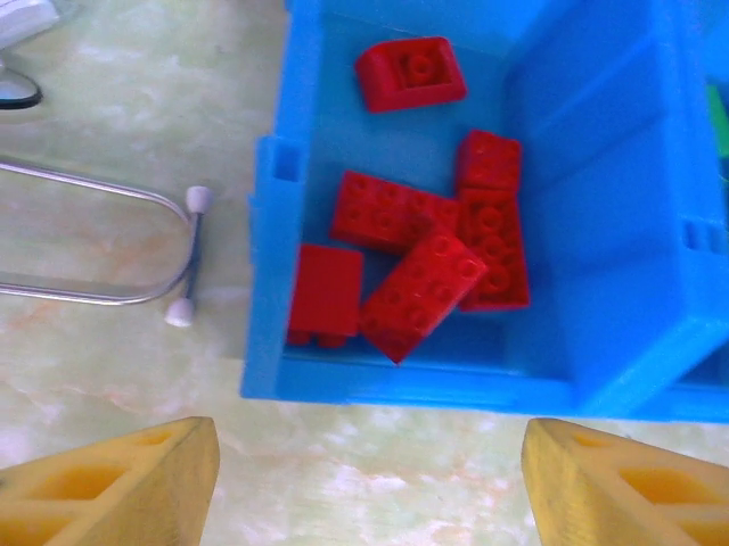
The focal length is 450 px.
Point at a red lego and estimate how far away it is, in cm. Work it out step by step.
Pixel: (424, 279)
Opposite edges: (373, 343), (464, 244)
Size in the image = √((464 − 373)² + (343 − 244)²) = 134 px
True size ≈ 6.2 cm
Depth = focal length × true size ÷ size in the image = 450 × 6.2 ÷ 134 = 20.8 cm
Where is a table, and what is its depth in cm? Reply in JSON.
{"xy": [125, 375], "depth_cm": 20.2}
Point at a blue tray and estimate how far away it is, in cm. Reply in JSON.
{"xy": [264, 284], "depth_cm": 12.3}
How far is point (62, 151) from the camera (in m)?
0.217
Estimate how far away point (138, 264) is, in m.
0.213
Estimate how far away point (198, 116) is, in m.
0.238
